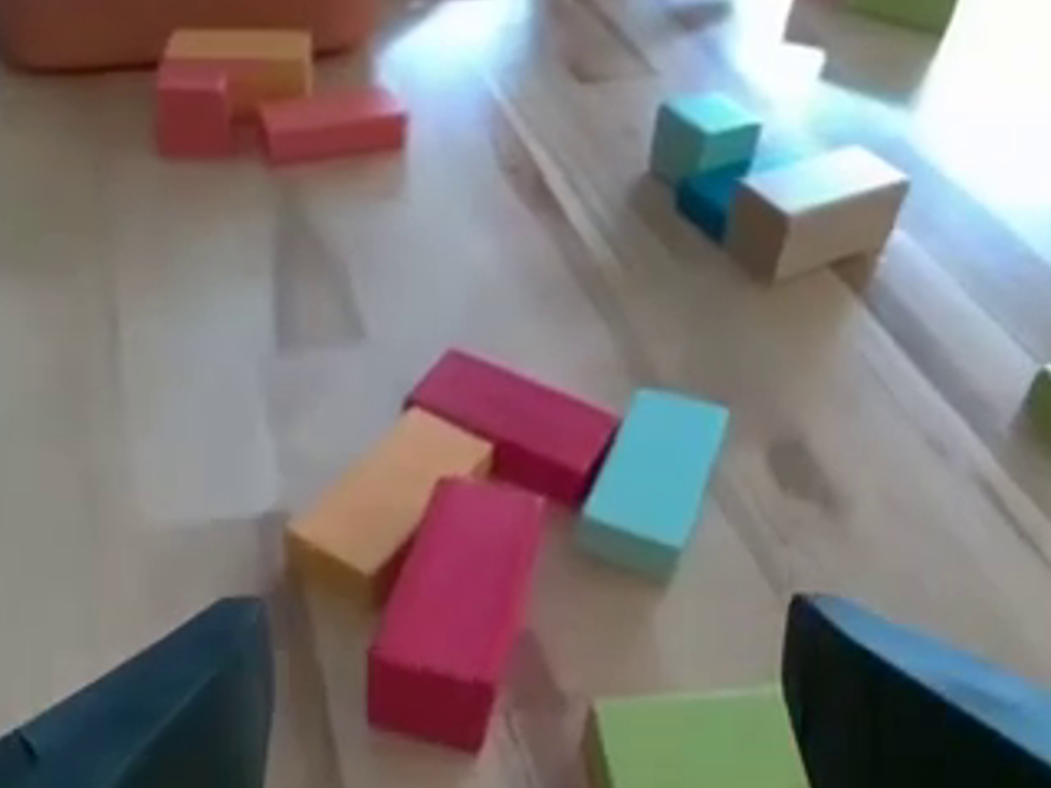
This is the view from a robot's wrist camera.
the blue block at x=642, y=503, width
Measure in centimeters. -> Best guess: 2.8 cm.
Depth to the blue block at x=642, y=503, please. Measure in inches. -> That's 11.6 in.
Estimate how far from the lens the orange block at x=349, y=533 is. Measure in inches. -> Depth: 11.2 in.
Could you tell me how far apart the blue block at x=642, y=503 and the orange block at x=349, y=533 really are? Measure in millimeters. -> Best guess: 80 mm.
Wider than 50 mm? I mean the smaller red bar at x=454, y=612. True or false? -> False
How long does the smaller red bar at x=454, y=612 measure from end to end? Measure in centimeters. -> 6.6 cm end to end.
